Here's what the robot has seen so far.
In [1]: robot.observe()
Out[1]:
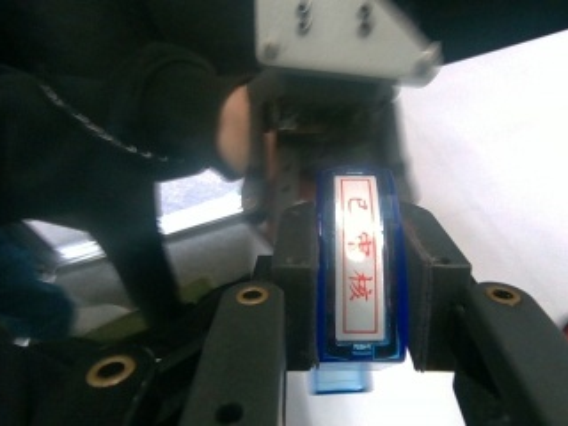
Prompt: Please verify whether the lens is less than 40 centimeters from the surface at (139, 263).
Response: No

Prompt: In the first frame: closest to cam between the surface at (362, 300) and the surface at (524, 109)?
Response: The surface at (362, 300)

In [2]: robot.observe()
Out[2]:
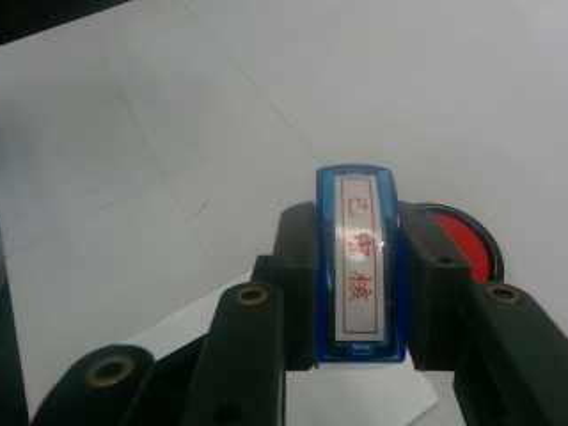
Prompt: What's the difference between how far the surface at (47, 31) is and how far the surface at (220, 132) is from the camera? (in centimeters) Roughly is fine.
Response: 12 centimeters

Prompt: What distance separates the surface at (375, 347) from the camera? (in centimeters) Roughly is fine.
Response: 7 centimeters

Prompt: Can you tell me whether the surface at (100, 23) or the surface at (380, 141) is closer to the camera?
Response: The surface at (380, 141)

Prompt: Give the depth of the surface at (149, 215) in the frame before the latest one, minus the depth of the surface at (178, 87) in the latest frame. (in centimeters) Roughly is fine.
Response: 14 centimeters

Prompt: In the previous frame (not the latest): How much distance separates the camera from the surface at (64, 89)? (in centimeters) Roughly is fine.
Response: 30 centimeters

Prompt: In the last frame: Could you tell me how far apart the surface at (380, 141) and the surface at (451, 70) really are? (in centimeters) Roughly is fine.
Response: 9 centimeters

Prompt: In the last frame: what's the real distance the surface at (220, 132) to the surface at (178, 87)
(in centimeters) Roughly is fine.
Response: 7 centimeters

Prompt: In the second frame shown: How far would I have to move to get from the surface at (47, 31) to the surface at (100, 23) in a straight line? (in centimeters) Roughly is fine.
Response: 5 centimeters

